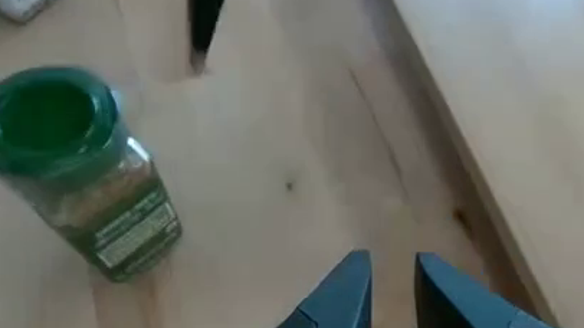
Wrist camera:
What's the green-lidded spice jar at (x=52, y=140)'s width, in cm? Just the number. 4.2
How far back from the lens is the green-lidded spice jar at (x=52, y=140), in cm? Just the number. 15.7
